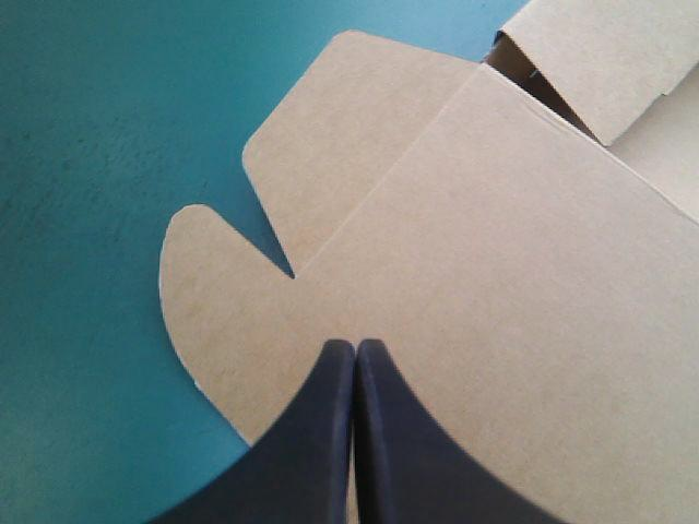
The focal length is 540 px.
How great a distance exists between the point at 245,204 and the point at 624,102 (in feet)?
0.88

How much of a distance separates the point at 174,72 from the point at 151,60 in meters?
0.03

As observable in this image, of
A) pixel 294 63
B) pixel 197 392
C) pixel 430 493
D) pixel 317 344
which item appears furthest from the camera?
pixel 294 63

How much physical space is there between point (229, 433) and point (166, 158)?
0.718ft

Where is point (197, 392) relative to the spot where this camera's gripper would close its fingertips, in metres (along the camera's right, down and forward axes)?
(-0.103, 0.074, 0.245)

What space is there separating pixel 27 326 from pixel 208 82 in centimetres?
23.5

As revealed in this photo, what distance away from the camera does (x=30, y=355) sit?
38.4 centimetres

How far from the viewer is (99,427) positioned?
0.36 metres

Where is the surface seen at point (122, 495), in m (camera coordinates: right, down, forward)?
(-0.143, 0.165, 0.347)

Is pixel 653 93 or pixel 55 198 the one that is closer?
pixel 653 93

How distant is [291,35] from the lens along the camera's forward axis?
18.47 inches

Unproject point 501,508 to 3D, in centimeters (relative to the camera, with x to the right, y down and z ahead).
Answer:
(1.8, 3.1, 6.3)

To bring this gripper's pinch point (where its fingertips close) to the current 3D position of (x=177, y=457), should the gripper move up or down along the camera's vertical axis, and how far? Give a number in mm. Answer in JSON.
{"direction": "down", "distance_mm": 112}

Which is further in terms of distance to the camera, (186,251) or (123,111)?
(123,111)

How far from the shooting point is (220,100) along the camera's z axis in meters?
0.45

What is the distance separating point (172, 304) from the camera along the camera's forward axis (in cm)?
39.0

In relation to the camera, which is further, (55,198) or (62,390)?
(55,198)

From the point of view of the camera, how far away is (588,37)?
345 mm

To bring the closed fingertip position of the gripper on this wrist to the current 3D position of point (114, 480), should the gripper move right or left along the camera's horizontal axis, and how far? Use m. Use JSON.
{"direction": "left", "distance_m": 0.152}

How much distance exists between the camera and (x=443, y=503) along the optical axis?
6.3cm

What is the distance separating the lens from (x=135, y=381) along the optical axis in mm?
373

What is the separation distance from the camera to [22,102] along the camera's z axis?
463 millimetres

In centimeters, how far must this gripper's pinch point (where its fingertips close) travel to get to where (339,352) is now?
1.5

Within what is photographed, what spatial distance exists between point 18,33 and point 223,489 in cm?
55.1

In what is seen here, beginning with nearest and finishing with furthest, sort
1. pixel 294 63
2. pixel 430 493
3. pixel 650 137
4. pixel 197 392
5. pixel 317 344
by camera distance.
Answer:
1. pixel 430 493
2. pixel 317 344
3. pixel 197 392
4. pixel 650 137
5. pixel 294 63

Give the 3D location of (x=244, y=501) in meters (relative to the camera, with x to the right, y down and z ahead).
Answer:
(-0.012, 0.031, 0.063)
